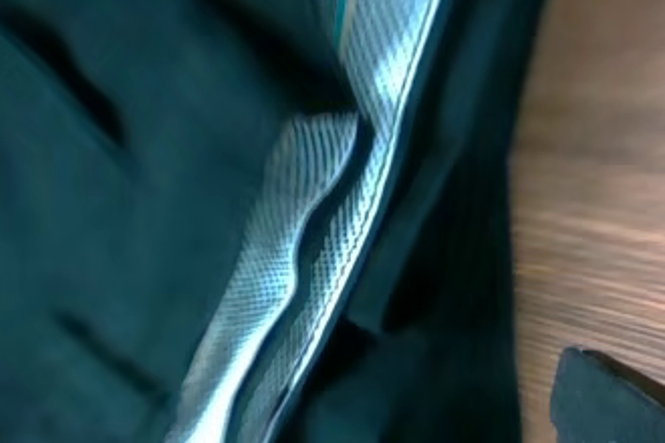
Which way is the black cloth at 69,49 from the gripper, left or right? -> Hmm, left.
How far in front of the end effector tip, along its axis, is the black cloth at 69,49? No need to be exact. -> 14 centimetres more.
